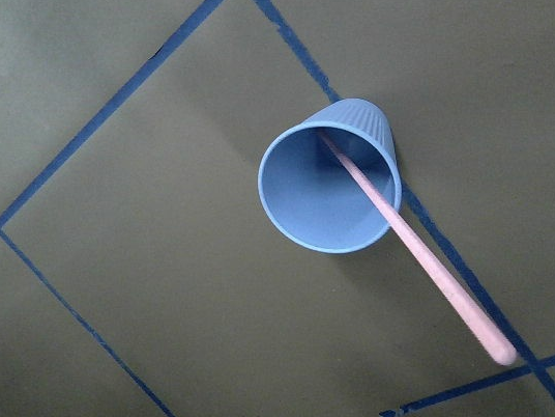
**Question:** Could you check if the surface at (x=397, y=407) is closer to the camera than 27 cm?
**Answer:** no

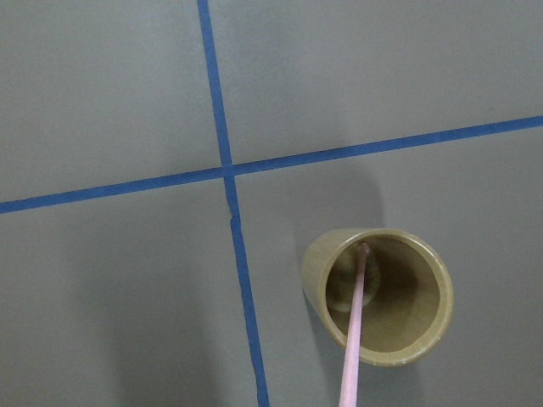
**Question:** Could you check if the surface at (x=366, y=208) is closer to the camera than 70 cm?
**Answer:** yes

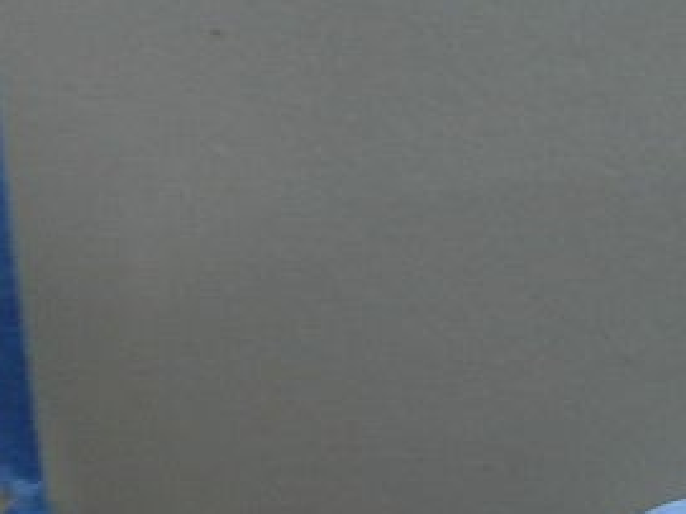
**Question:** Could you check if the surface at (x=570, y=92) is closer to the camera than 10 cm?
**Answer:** no

